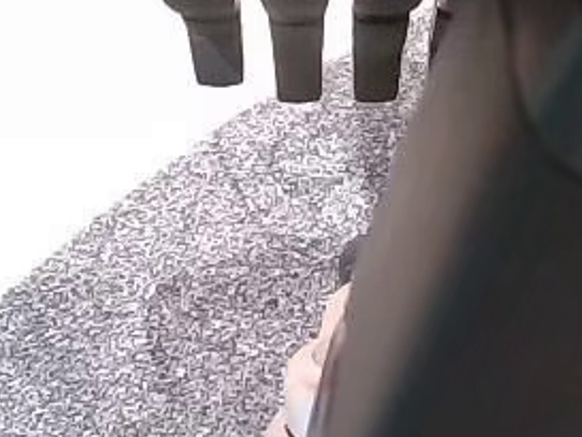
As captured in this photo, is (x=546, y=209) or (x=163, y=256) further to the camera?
(x=163, y=256)

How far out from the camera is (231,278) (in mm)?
509

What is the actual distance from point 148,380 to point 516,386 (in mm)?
483

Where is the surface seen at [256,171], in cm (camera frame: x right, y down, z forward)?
(-2.6, -3.7, 50.9)

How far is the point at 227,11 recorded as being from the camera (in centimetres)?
13.4

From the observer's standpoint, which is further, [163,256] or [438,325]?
[163,256]

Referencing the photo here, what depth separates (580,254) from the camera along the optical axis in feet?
0.163

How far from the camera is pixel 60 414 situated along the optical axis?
0.520 meters

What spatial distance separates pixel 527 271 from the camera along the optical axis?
0.169ft

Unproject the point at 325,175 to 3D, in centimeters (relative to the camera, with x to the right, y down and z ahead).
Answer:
(2.8, -3.4, 50.4)

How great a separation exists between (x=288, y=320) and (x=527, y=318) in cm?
45.6

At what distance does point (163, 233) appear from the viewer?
51.5 cm

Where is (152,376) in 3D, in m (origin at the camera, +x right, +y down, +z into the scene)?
(-0.102, 0.116, 0.513)

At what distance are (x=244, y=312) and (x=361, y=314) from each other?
0.446m

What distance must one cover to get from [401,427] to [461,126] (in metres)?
0.032

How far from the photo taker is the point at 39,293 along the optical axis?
0.525m

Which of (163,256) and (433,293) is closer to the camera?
(433,293)

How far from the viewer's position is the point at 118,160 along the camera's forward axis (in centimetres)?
52.2

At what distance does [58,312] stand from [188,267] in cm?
10.6

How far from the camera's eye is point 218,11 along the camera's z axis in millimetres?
132
